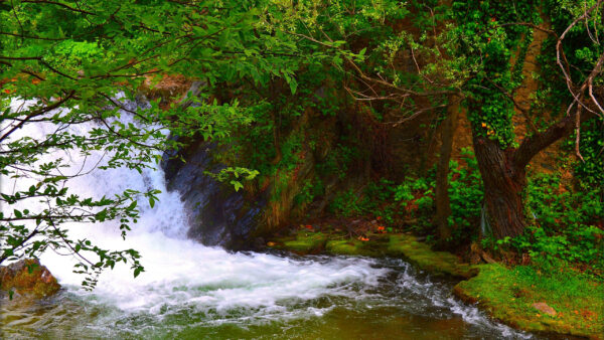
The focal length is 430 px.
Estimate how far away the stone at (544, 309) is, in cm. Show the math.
Edges: (535, 302), (555, 315)
Actual size ≈ 33.4 cm
Apparent size = √((555 - 535)² + (315 - 302)²) = 24 px
Depth = focal length · actual size / apparent size = 430 · 33.4 / 24 = 598.4 cm
